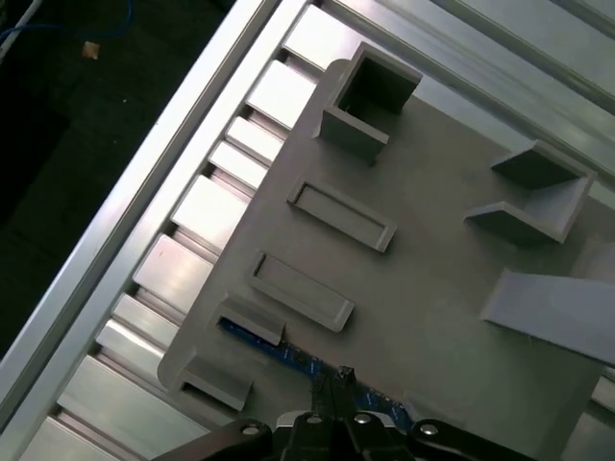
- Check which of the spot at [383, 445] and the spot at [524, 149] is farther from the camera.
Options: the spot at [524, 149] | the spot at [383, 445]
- the spot at [524, 149]
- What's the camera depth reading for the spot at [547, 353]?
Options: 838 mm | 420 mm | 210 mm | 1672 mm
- 210 mm
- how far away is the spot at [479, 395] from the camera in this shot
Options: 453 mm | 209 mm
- 209 mm
